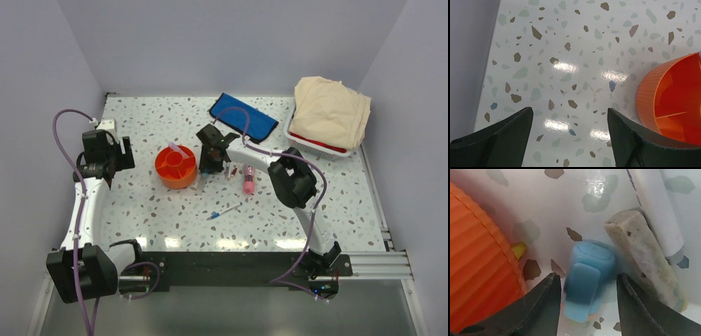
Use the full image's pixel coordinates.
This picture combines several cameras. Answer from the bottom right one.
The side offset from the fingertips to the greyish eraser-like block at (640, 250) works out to 0.9 inches to the right.
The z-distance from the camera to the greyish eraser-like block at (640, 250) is 4.6 inches.
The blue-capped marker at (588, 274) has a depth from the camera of 5.3 inches.
